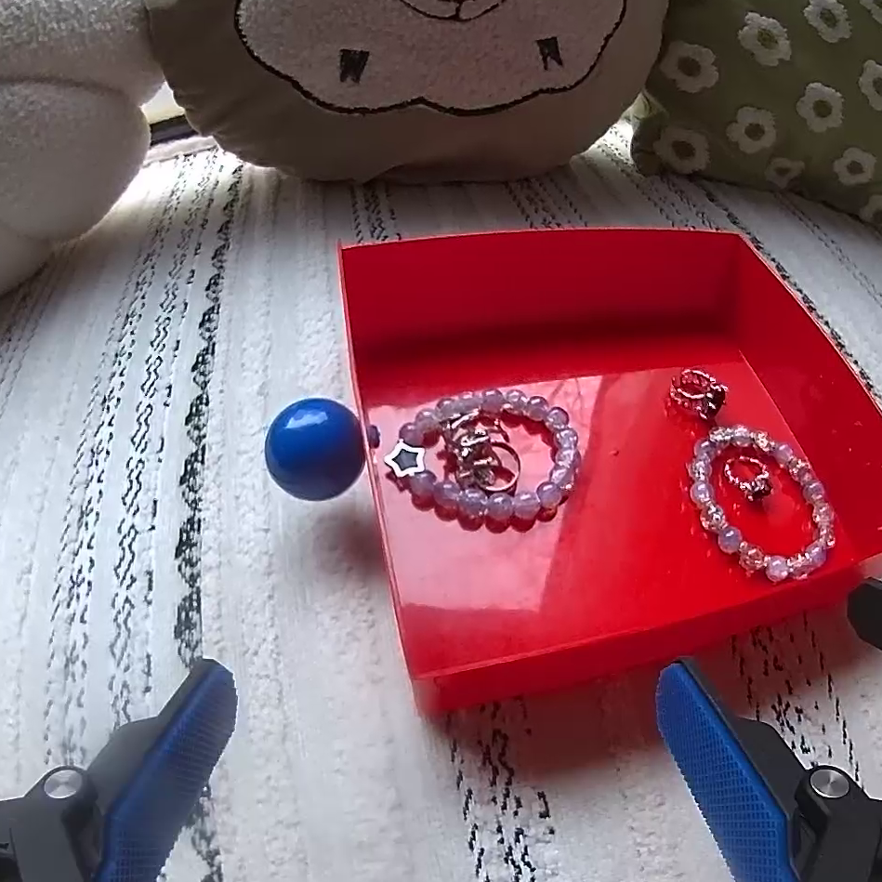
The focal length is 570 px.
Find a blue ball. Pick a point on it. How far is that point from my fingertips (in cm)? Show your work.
Where the fingertips would meet: at (437, 657), depth ≈ 13.1 cm
Blue ball: at (313, 447), depth ≈ 17.4 cm
Ahead = object depth − fingertip depth = 17.4 − 13.1 = 4.3 cm
Right of the fingertips ≈ -3.9 cm
Down from the fingertips ≈ -5.4 cm
Straight-line distance = √(ahead² + right² + down²) = √(4.3² + (-3.9)² + (-5.4)²) = 7.9 cm
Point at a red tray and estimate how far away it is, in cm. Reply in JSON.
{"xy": [534, 273], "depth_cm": 23.8}
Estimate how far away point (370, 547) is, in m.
0.205
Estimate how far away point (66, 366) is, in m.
0.260
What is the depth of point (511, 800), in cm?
15.9
